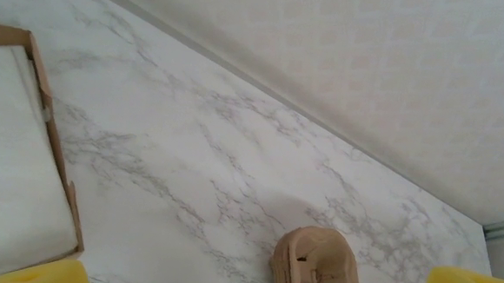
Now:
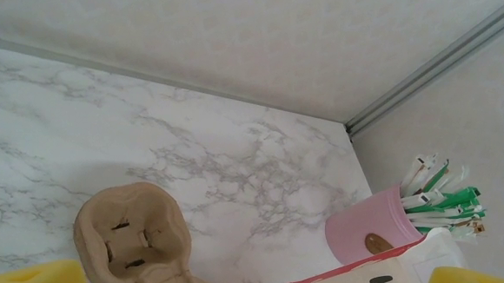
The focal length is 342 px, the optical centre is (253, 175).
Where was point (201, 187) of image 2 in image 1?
[356, 245]
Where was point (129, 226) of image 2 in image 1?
[306, 261]
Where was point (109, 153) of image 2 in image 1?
[297, 190]
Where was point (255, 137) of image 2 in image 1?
[405, 213]
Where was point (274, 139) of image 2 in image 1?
[420, 220]
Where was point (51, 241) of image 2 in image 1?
[246, 251]
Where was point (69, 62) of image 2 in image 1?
[284, 104]
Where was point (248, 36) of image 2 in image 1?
[439, 125]
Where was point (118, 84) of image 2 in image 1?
[313, 132]
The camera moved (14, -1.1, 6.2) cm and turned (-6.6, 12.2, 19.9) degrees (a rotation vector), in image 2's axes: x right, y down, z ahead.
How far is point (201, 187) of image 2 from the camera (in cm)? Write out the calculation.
Match in image 1: (356, 245)
Lens distortion: small
Without the rotation = (356, 245) rotated by (6.6, -12.2, -19.9) degrees = (291, 178)
Disparity in x = 291 - 201 = 90 px
Pixels from centre = 291 - 253 = 38 px
Depth = (focal length × move right - pixels from centre × move ahead) / disparity = (342 × 14 - 38 × 6.2) / 90 = (4788 - 235.6) / 90 = 4552.4 / 90 = 50.6 cm
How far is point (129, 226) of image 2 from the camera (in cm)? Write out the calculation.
Match in image 1: (306, 261)
Lens distortion: small
Without the rotation = (306, 261) rotated by (6.6, -12.2, -19.9) degrees = (252, 210)
Disparity in x = 252 - 129 = 123 px
Pixels from centre = 252 - 253 = -1 px
Depth = (focal length × move right - pixels from centre × move ahead) / disparity = (342 × 14 - (-1) × 6.2) / 123 = (4788 - (-6.2)) / 123 = 4794.2 / 123 = 39.0 cm
